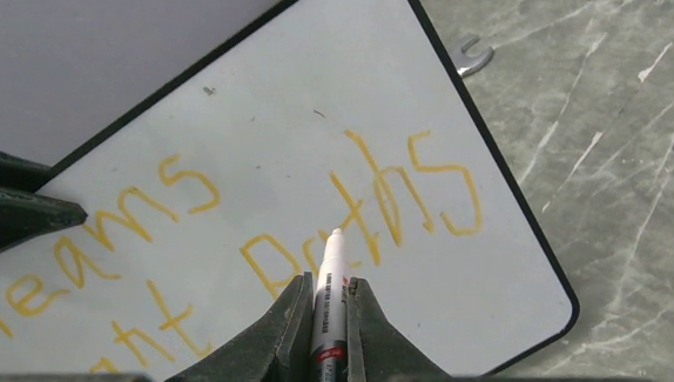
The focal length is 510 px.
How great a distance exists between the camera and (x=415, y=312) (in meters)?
0.35

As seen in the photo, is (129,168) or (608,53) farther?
(608,53)

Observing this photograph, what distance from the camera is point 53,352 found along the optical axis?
1.148 feet

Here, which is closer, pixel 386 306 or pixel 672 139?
pixel 386 306

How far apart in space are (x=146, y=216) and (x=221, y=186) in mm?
51

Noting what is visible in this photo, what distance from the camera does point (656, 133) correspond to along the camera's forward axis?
1.412ft

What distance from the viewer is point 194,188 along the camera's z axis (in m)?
0.31

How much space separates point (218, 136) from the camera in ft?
1.00

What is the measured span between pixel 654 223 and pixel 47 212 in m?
0.43

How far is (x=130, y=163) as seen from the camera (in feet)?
1.00

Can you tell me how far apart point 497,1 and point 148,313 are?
1.621 feet

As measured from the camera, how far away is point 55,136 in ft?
2.24

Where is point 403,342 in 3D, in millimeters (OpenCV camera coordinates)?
(12, 28, 93)

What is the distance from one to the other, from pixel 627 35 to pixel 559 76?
0.07m

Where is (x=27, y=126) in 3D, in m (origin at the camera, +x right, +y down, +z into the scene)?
(-0.390, -0.081, 0.655)

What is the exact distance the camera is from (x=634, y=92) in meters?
0.46

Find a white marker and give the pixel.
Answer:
(330, 286)

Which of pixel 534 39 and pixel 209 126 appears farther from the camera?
pixel 534 39
